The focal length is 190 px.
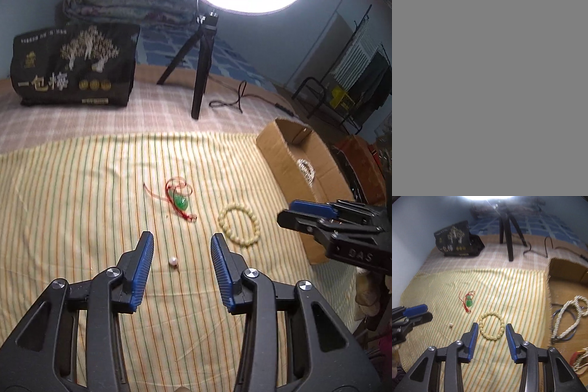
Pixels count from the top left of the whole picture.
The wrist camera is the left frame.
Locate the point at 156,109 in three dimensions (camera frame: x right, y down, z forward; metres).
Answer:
(-0.067, -0.151, 0.297)

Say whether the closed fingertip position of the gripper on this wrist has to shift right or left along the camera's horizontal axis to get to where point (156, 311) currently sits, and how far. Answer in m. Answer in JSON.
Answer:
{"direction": "left", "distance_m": 0.026}

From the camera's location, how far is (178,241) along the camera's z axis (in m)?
0.203

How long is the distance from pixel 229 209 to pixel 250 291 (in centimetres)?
18.0

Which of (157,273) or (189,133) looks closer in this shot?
(157,273)

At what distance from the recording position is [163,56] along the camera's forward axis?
0.472 m

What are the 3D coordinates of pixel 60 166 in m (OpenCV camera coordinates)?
(-0.170, -0.036, 0.187)

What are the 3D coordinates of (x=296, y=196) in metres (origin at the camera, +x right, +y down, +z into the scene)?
(0.161, 0.002, 0.265)

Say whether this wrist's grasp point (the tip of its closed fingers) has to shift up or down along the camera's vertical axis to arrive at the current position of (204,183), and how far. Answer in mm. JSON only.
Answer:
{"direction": "up", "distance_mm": 47}

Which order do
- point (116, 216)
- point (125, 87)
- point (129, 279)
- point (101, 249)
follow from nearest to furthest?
point (129, 279)
point (101, 249)
point (116, 216)
point (125, 87)

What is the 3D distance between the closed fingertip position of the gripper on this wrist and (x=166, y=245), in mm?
71

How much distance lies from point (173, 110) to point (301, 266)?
0.344 meters

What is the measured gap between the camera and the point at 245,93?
453 millimetres

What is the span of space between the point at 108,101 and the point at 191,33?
951mm

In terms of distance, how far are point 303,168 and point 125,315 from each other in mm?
372

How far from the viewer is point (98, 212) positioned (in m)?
0.184

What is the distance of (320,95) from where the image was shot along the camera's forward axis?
1.423m

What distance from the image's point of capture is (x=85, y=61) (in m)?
0.188

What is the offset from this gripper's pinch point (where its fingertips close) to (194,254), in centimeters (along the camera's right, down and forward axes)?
(1.0, 3.5, 7.0)

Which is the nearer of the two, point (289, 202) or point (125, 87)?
point (125, 87)

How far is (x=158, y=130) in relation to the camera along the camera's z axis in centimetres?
27.2

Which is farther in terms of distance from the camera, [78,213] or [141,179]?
[141,179]

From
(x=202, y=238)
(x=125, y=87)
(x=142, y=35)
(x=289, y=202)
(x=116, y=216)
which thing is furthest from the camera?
(x=142, y=35)

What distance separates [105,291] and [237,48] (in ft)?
6.357

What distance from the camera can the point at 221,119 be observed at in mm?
346

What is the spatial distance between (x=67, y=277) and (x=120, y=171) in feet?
0.462

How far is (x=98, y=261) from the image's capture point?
16.2 centimetres
